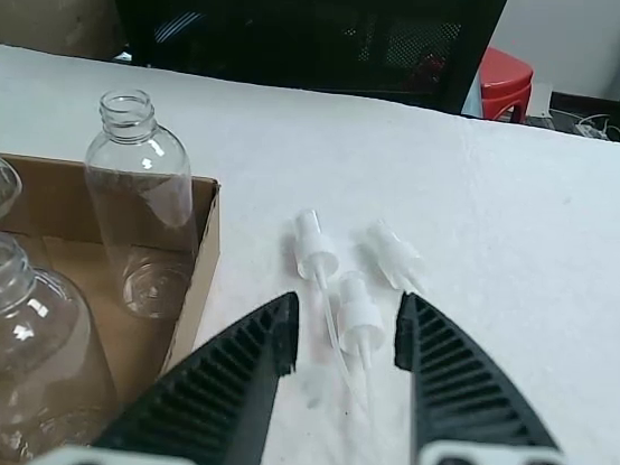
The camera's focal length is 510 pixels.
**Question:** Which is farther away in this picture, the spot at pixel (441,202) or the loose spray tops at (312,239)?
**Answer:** the spot at pixel (441,202)

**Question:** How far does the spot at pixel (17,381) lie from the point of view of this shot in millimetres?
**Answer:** 150 millimeters

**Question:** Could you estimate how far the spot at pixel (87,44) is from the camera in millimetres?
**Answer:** 1131 millimeters

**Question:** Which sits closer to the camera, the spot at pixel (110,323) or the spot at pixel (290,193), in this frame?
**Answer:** the spot at pixel (110,323)

